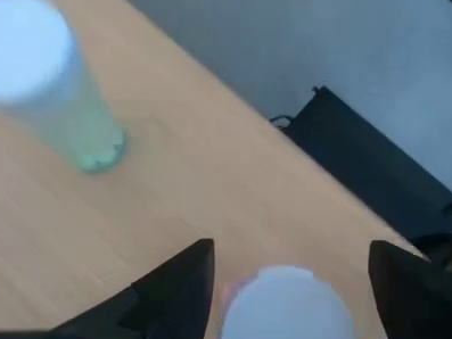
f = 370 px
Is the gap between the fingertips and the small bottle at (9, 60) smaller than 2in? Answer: No.
